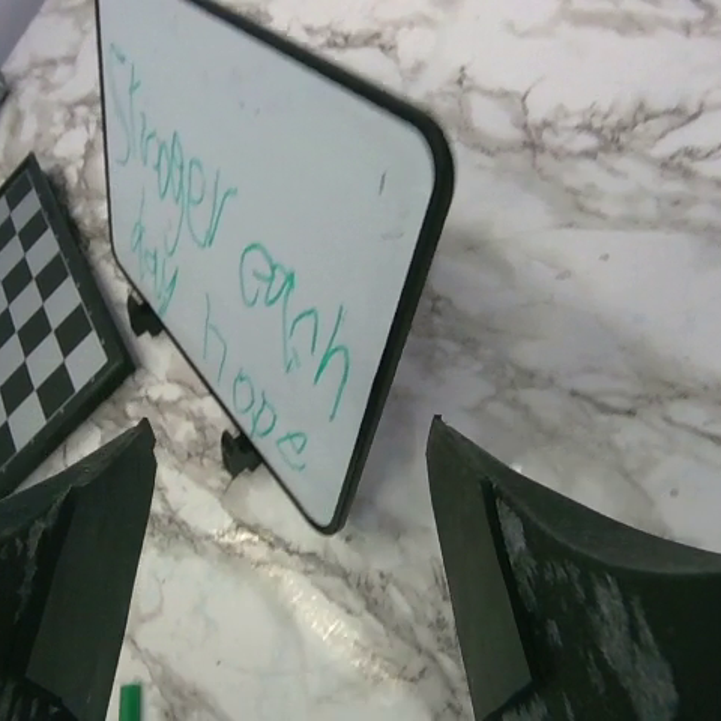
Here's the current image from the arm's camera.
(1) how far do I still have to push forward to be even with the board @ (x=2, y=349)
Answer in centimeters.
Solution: 25.7 centimeters
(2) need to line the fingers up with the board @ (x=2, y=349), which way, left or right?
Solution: Left
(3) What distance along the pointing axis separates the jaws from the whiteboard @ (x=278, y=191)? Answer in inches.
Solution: 5.2 inches
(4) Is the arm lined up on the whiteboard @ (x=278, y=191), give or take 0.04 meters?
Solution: Yes
